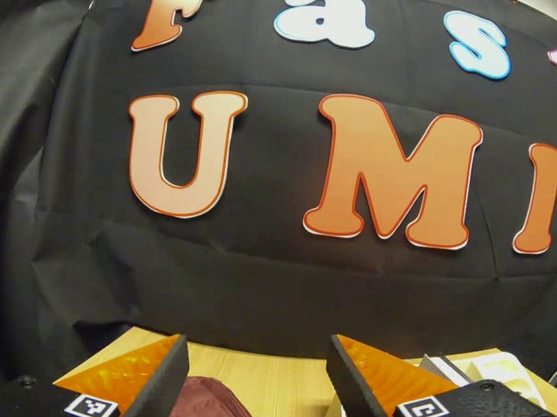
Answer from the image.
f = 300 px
The counter at 267,381 sits 54.2cm from the camera.
Looking through the camera, the spot at 147,408 is about 6.6cm away.
Weighing the spot at 226,246 against the spot at 127,375 for camera distance, the nearer is the spot at 127,375.
